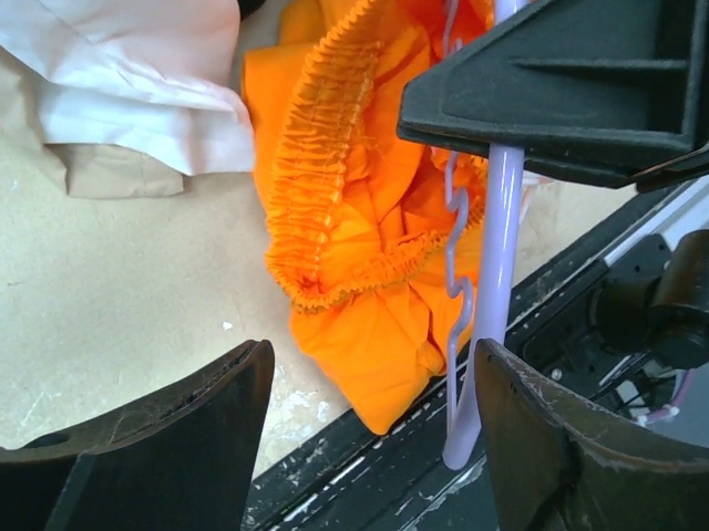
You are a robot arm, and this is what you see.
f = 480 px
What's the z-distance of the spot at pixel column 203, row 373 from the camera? The camera is 11.2 cm from the spot at pixel column 203, row 373.
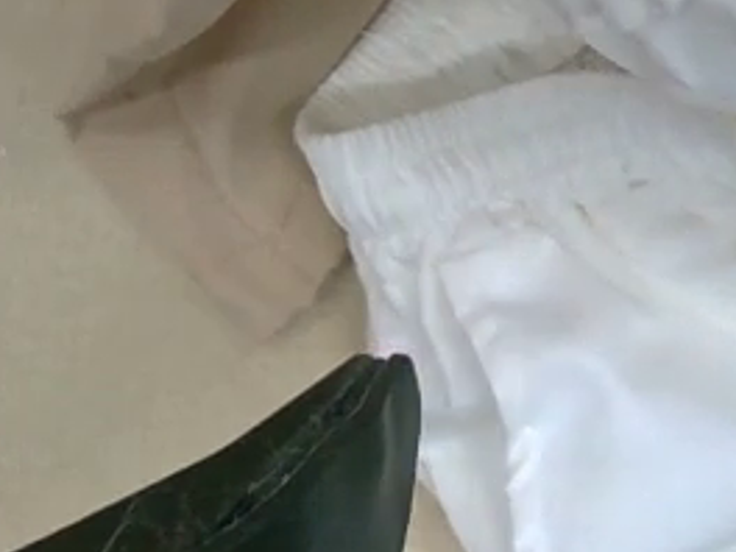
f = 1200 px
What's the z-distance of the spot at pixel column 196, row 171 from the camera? The camera is 32.1 cm from the spot at pixel column 196, row 171.
